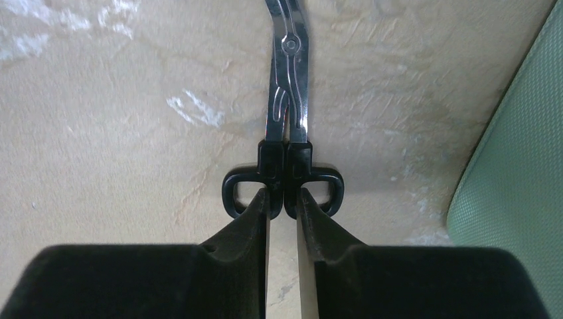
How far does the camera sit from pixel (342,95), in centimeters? 12.8 cm from the camera.
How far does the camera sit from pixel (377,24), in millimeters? The depth is 114 mm.
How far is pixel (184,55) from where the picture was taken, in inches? Looks like 4.5 in.
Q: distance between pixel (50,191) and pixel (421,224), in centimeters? Roughly 20.3 cm in a straight line.
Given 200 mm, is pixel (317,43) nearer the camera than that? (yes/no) yes
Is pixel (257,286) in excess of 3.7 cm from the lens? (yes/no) yes
